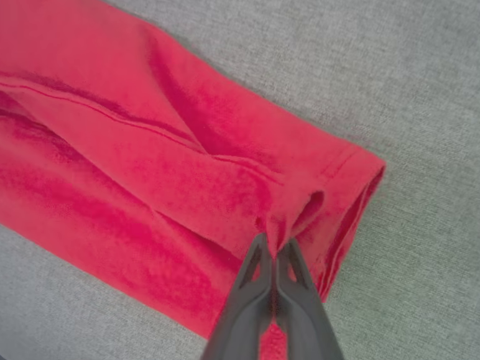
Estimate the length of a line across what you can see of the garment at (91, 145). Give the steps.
True span ~ 13.9 cm
Edge pixels: (38, 243), (156, 27)
Apparent span = sqrt((156 - 38)**2 + (243 - 27)**2) = 246 px
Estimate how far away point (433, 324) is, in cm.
14.3
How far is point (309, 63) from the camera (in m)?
0.150
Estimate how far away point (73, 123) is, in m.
0.157
